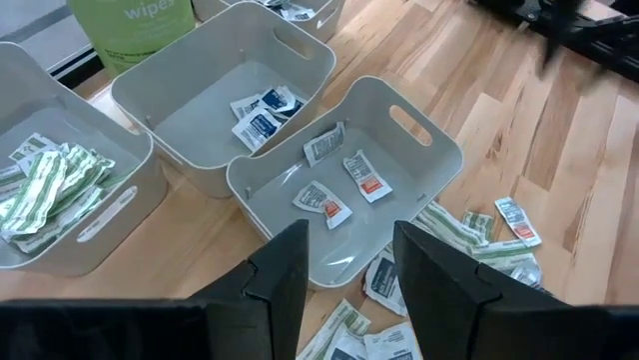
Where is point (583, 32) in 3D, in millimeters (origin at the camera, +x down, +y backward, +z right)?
(-244, -521, 427)

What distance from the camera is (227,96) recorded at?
39.6 centimetres

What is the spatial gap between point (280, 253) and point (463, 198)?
35.1 cm

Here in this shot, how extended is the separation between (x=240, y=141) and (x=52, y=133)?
0.195 metres

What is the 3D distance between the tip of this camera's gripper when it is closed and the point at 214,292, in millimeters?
58

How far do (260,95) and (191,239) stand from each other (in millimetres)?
178

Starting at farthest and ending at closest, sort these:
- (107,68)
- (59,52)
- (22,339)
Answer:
(59,52) > (107,68) > (22,339)

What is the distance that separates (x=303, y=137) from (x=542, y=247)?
299mm

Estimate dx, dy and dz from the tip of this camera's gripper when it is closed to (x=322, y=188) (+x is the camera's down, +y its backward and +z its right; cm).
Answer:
(-1.2, -24.3, -0.9)

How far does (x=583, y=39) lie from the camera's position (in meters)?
0.527

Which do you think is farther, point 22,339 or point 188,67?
point 188,67

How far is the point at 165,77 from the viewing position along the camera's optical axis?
0.335 metres

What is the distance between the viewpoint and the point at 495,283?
64 millimetres

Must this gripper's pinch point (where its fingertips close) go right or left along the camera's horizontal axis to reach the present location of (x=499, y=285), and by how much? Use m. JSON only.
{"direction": "right", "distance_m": 0.025}

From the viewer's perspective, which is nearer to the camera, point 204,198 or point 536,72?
point 204,198

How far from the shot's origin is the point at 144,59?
0.319 metres

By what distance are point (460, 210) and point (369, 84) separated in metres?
0.178

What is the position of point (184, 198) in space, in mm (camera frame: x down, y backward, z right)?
(17, -334, -142)

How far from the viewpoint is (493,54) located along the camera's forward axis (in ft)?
1.673

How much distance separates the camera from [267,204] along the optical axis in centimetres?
34.0

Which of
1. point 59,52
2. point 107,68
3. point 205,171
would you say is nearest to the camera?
point 205,171

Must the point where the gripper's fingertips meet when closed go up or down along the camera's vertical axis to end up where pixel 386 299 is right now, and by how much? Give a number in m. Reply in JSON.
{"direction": "down", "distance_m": 0.095}

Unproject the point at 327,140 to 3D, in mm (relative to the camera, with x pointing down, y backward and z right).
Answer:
(-47, -362, 7)

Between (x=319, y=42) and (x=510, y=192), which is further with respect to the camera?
(x=510, y=192)

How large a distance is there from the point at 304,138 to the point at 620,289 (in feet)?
1.268

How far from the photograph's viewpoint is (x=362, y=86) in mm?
340

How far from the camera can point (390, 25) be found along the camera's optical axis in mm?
506
